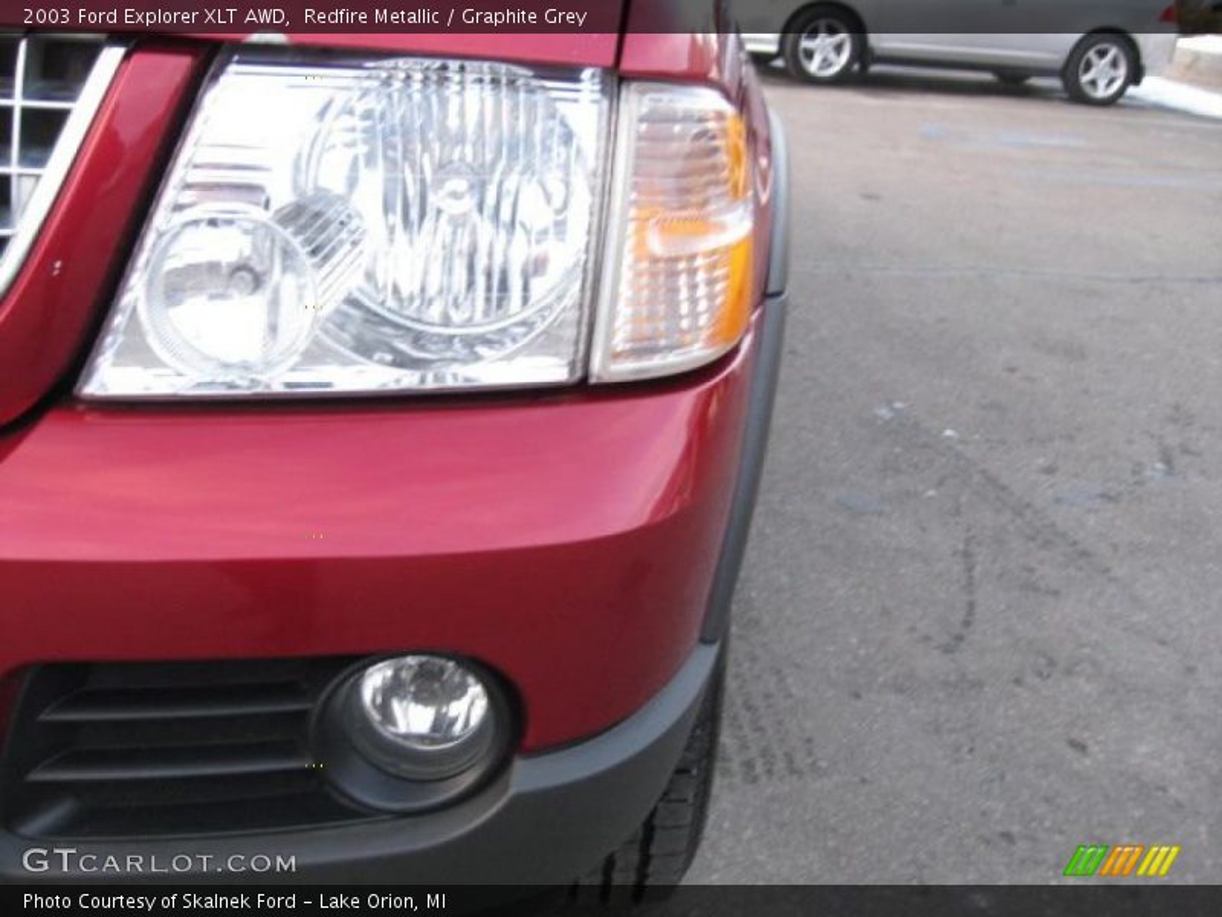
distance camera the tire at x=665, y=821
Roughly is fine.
185 cm
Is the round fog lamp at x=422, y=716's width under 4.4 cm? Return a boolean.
false
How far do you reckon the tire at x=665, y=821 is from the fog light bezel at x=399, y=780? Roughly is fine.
39 cm
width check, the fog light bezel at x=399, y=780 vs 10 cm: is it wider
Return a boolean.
true
